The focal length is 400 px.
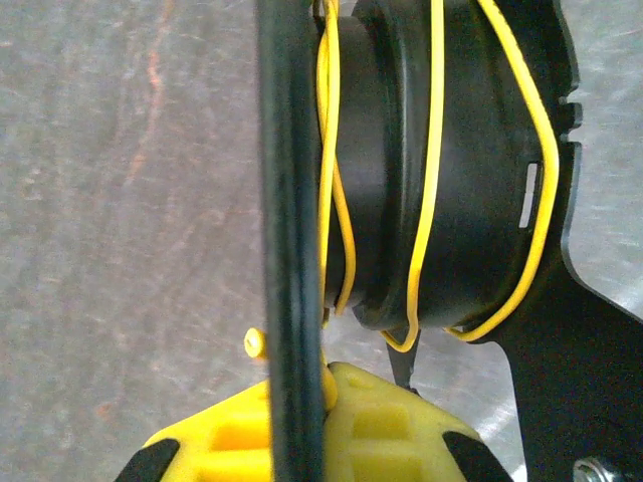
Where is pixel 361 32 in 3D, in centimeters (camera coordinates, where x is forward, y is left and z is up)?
(10.1, -1.1, 5.4)

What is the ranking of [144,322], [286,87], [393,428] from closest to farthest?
[286,87] < [393,428] < [144,322]

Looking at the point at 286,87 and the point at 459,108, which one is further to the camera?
the point at 459,108

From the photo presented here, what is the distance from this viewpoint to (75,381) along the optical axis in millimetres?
387

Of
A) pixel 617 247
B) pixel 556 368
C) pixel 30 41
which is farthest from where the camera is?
pixel 30 41

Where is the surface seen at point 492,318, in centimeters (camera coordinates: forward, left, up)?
(11.1, -5.0, -2.2)

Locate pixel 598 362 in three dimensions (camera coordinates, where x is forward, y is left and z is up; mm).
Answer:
(84, -60, -26)

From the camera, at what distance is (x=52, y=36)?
0.38m

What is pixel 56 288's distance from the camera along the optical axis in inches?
15.42

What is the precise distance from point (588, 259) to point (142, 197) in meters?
0.35

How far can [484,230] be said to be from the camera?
10.1cm

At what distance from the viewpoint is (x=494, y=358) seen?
0.27 meters

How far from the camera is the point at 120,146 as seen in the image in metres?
0.36

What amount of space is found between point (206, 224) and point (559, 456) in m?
0.30

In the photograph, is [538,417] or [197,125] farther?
[197,125]

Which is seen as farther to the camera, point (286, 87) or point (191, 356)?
point (191, 356)

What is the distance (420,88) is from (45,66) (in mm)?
438

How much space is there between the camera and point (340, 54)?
97 millimetres

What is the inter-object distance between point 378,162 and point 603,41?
0.820 feet

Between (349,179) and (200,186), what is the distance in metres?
0.27

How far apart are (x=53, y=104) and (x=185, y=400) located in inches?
12.31

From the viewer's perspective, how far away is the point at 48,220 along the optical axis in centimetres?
39.2

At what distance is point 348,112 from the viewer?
9.5 cm
